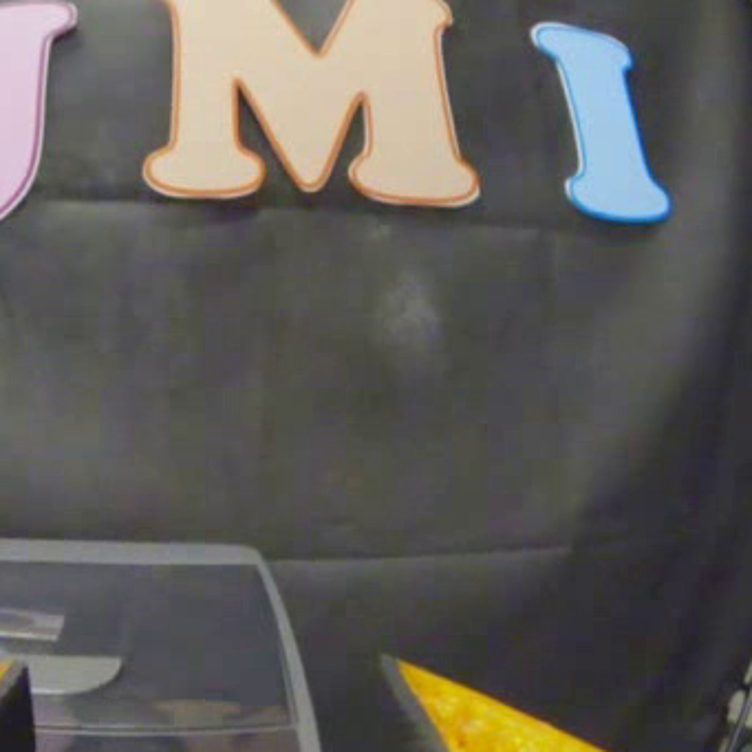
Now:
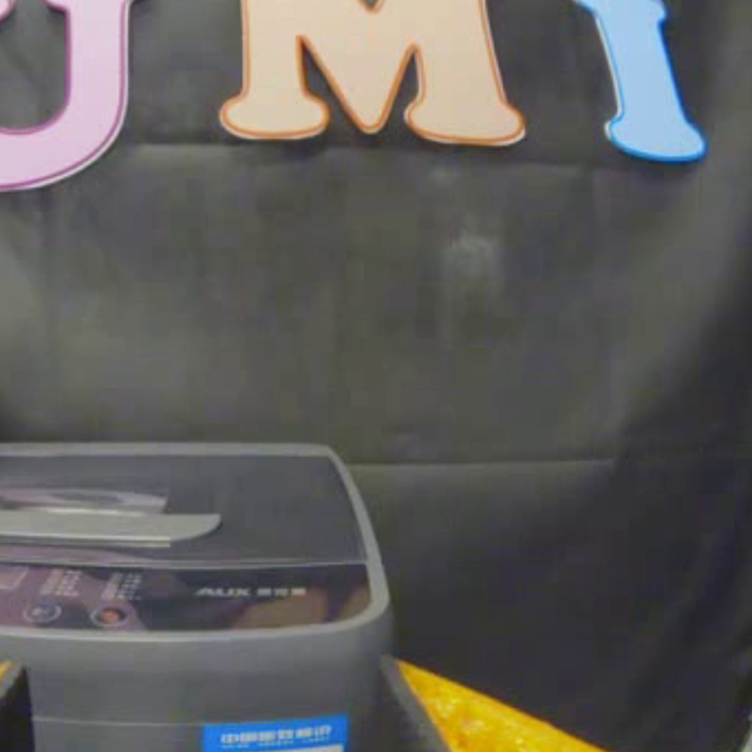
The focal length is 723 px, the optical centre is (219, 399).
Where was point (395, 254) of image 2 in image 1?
[332, 326]
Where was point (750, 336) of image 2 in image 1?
[714, 407]
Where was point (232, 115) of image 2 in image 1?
[157, 169]
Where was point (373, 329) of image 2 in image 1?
[306, 410]
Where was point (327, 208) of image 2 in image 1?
[260, 275]
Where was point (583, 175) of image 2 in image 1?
[540, 238]
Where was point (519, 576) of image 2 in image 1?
[465, 673]
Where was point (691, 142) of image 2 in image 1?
[656, 201]
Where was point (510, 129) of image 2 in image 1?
[463, 187]
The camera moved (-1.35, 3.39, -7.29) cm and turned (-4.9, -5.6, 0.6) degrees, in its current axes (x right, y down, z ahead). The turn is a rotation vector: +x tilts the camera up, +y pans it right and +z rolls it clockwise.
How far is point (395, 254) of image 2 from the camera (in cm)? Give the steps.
In image 1: (332, 326)
Lens distortion: too large to triangulate
Depth by eye ≈ 68.8 cm
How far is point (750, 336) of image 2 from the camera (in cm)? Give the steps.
In image 1: (714, 407)
Lens distortion: too large to triangulate
Depth by eye ≈ 69.4 cm
